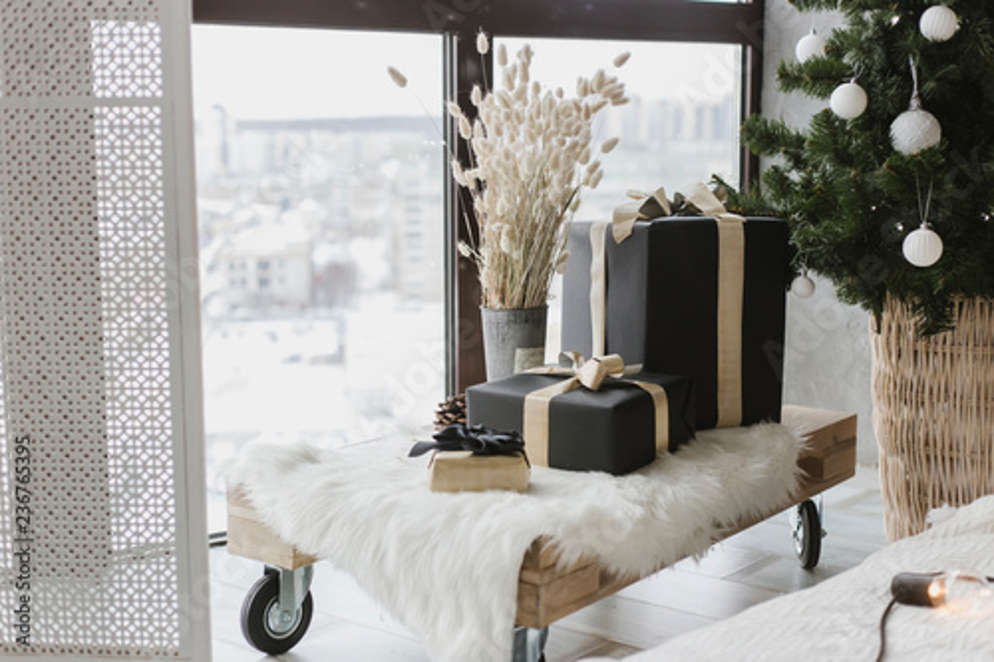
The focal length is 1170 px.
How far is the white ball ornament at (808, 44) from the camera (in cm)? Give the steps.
Opposite edges: (810, 30), (809, 60)
Actual size ≈ 5.9 cm
Apparent size = sqrt((810 - 809)^2 + (60 - 30)^2) = 30 px
Distance = focal length * actual size / apparent size = 1170 * 5.9 / 30 = 230.1 cm
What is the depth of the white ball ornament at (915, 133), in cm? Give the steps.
Opposite edges: (890, 131), (941, 131)
Actual size ≈ 9.1 cm
Apparent size = 941 - 890 = 51 px
Distance = focal length * actual size / apparent size = 1170 * 9.1 / 51 = 208.8 cm
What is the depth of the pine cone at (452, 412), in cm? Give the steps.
Opposite edges: (464, 394), (436, 430)
Actual size ≈ 9.1 cm
Apparent size = sqrt((464 - 436)^2 + (430 - 394)^2) = 46 px
Distance = focal length * actual size / apparent size = 1170 * 9.1 / 46 = 231.5 cm
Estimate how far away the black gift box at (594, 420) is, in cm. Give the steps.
Opposite edges: (467, 423), (695, 423)
Actual size ≈ 37.1 cm
Apparent size = 695 - 467 = 228 px
Distance = focal length * actual size / apparent size = 1170 * 37.1 / 228 = 190.4 cm
